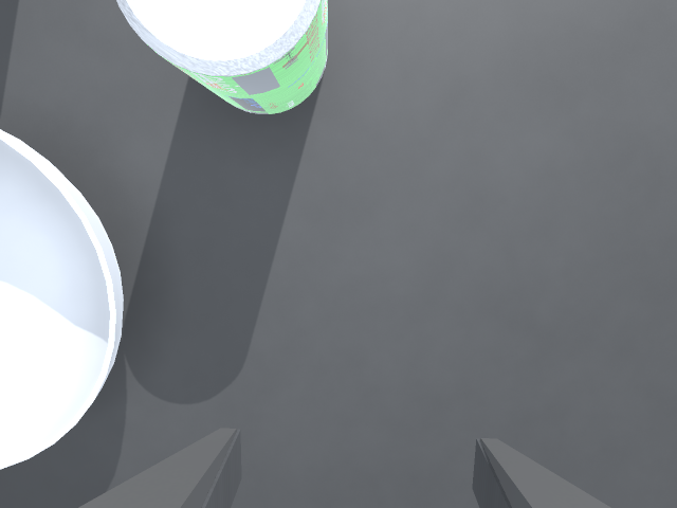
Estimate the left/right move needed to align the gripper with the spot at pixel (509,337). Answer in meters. 0.102 m to the right
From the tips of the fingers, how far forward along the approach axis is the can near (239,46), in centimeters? about 5.3 cm
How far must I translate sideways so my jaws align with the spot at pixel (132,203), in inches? 5.4 in to the left
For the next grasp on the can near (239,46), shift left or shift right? left
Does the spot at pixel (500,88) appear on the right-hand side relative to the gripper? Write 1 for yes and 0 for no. 1
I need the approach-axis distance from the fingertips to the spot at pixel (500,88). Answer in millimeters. about 170 mm
